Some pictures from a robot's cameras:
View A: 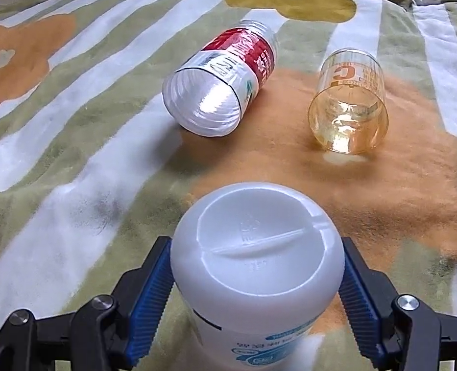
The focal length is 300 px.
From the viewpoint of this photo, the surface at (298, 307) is 82 mm away.
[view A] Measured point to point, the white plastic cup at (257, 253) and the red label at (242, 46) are 192 mm apart.
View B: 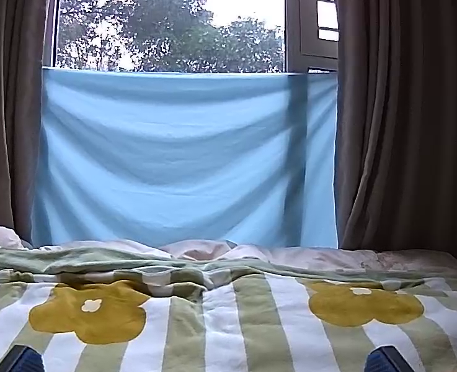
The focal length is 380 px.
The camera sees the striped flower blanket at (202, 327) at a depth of 662 mm.
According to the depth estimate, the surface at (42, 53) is 1093 mm from the camera.
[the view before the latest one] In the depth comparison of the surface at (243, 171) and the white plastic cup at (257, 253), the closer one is the white plastic cup at (257, 253).
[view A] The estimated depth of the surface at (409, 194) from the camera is 175 mm.
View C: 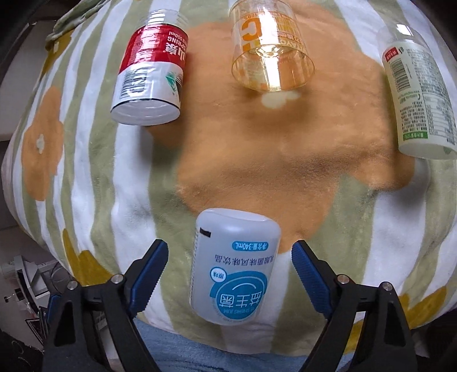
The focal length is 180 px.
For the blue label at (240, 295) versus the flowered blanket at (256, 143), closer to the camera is the blue label.
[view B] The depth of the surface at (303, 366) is 540 mm.
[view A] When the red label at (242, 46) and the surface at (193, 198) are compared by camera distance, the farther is the red label at (242, 46).
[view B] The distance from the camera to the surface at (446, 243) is 1186 mm.
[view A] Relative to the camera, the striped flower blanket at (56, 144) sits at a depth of 253 mm.
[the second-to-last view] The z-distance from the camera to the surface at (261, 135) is 1301 mm.
